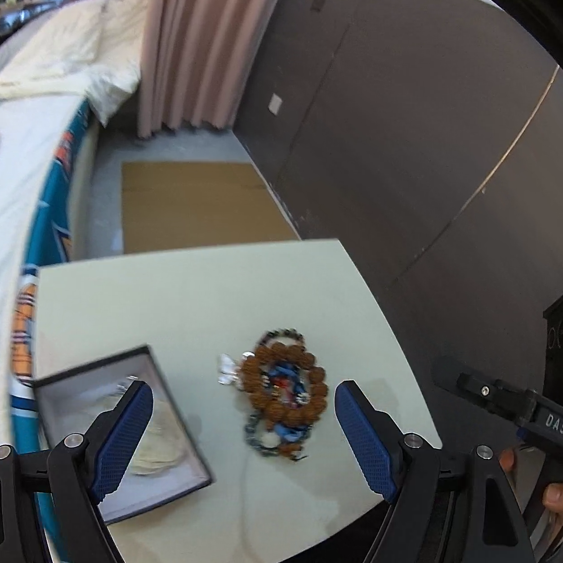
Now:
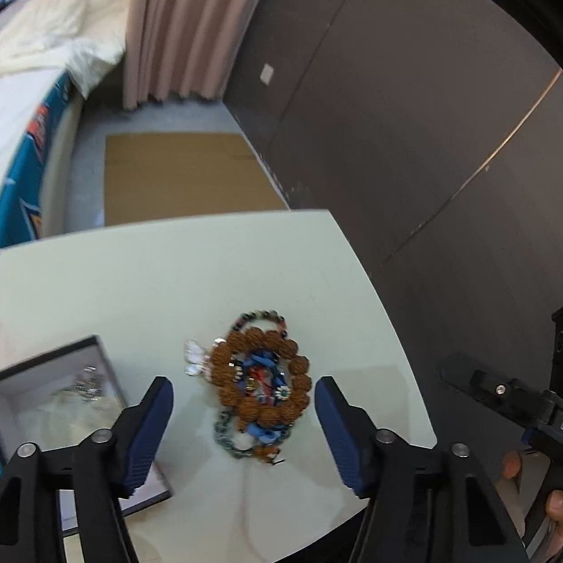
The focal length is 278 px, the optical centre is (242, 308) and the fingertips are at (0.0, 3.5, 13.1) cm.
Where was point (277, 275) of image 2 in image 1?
[295, 298]
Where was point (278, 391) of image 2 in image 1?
[299, 397]
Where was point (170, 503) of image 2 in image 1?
[208, 491]
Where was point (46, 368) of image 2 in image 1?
[97, 373]
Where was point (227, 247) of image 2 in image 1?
[251, 274]
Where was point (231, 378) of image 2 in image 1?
[261, 385]
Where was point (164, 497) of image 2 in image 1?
[205, 485]
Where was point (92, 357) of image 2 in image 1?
[142, 365]
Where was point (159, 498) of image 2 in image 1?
[201, 486]
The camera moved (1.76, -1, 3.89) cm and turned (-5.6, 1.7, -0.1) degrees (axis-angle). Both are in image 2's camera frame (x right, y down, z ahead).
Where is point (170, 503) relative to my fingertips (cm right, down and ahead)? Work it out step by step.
Same point in image 1: (208, 491)
Lens distortion: too large to triangulate
Depth ≈ 17.4 cm
Right of the camera ≈ -5.7 cm
Down from the camera ≈ 15.4 cm
From the fingertips = (right, down, depth) − fingertips = (-5.7, 15.4, 17.4) − (0.0, 3.5, 13.1) = (-5.7, 11.9, 4.3) cm
Between the fingers? no
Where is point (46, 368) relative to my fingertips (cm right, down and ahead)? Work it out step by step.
Same point in image 1: (97, 373)
Lens distortion: too large to triangulate
Depth ≈ 15.7 cm
Right of the camera ≈ -13.8 cm
Down from the camera ≈ 4.2 cm
From the fingertips = (right, down, depth) − fingertips = (-13.8, 4.2, 15.7) − (0.0, 3.5, 13.1) = (-13.8, 0.7, 2.6) cm
Between the fingers? no
